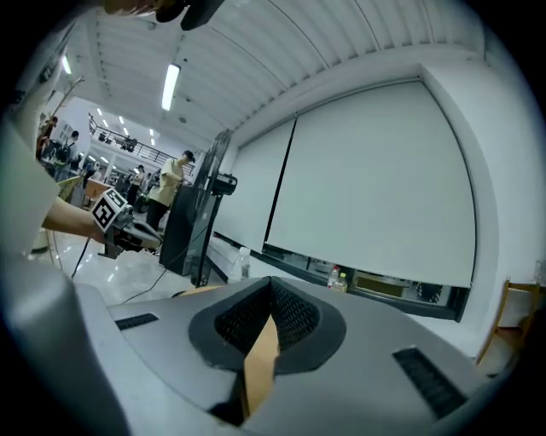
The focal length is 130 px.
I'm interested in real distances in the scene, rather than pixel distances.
The distance separating pixel column 258, row 224 and pixel column 388, row 220 is roughly one hundred twenty-nine centimetres.
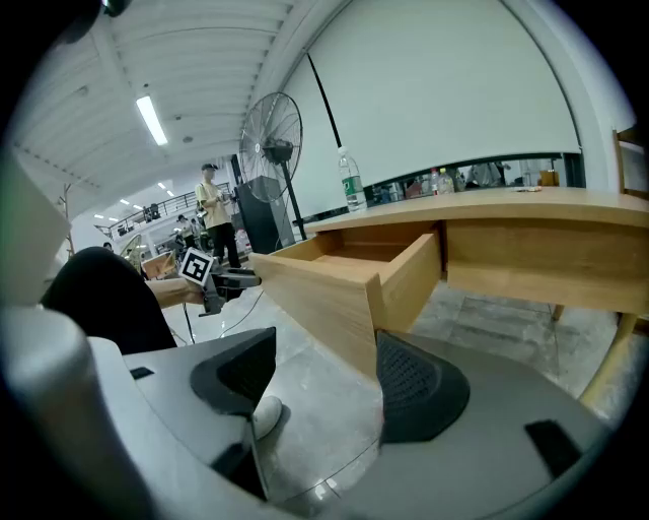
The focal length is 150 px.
The distance separating pixel column 319, row 147 and pixel column 319, row 241 is roughly one hundred fifty-seven centimetres.
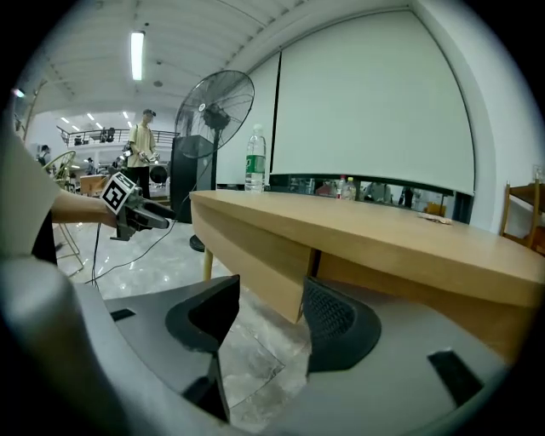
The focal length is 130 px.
The distance separating pixel column 301, row 100 and pixel column 264, row 215 is roughly one hundred forty-nine centimetres.
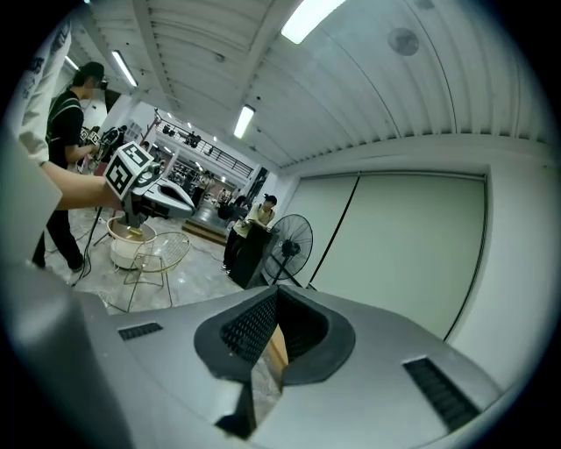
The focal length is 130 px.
The distance separating pixel column 288, row 228 and pixel column 195, row 248 is roughly two hundred fourteen centimetres.
